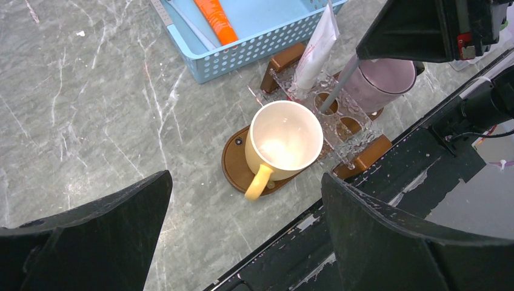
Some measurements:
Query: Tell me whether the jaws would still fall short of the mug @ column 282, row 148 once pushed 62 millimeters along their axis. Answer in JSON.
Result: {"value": true}
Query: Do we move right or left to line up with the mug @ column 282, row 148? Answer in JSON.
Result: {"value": "right"}
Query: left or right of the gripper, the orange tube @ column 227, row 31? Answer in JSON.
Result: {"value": "left"}
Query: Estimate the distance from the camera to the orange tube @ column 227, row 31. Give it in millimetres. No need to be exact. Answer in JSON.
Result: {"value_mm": 432}
